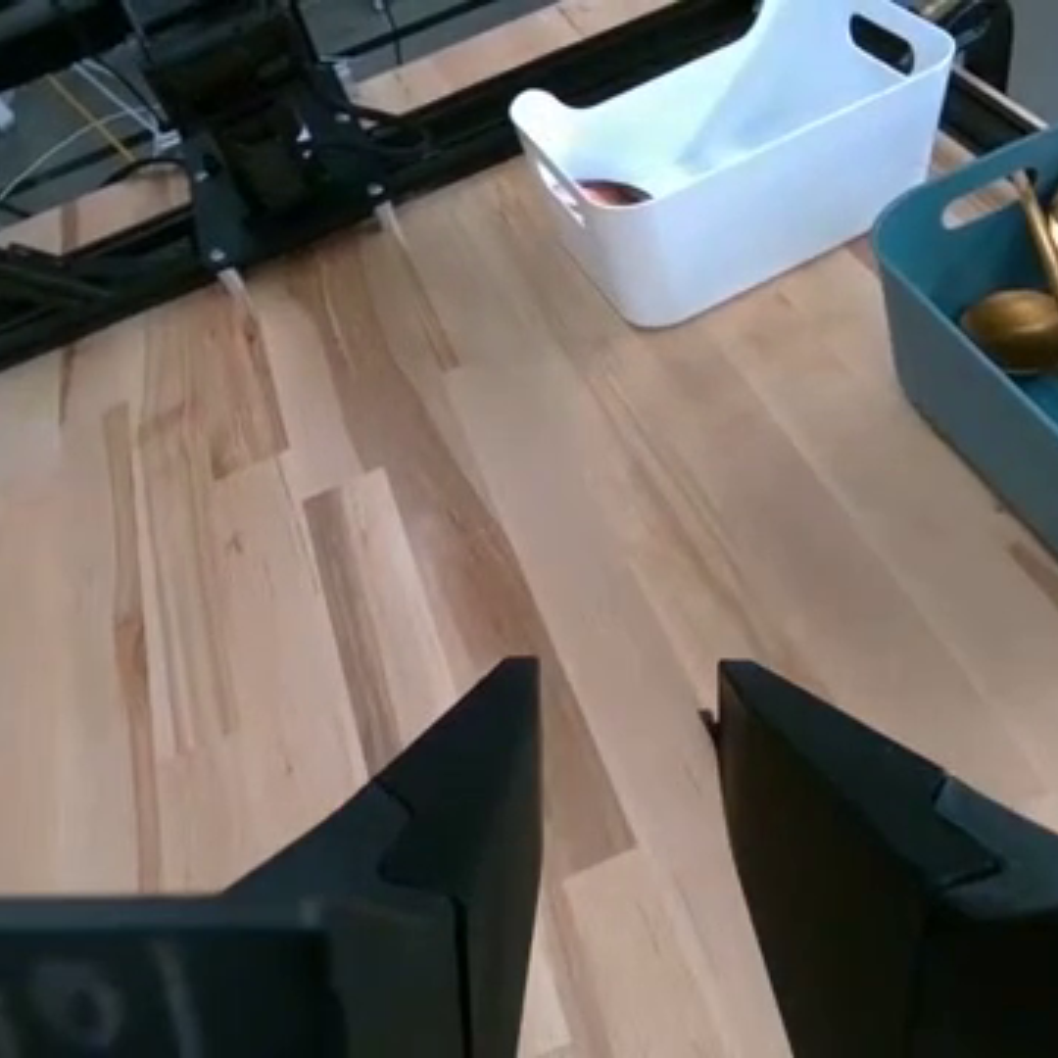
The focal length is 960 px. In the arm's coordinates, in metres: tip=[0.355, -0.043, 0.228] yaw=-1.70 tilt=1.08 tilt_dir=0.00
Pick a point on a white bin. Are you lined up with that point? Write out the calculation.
White bin: at (803, 157)
Where the gripper would land if it went straight down: below the picture
Offset right in the picture ≈ 0.075 m
Offset up in the picture ≈ 0.365 m
Picture right, in the arm's axes = (cos(yaw), sin(yaw)) = (cos(-1.70), sin(-1.70)) = (-0.129, -0.992)
Picture up, in the arm's axes = (-sin(yaw), cos(yaw)) = (0.992, -0.129)
Move = offset right × picture right + offset up × picture up = 0.075 × (-0.129, -0.992) + 0.365 × (0.992, -0.129) = (0.352, -0.121) m
Goal = tip + move = (0.355, -0.043) + (0.352, -0.121) = (0.707, -0.164) m
Length of the move = √(0.352² + (-0.121)²) = 0.372 m
Lined up (within 0.02 m)? 0.372 ≥ 0.02, so no
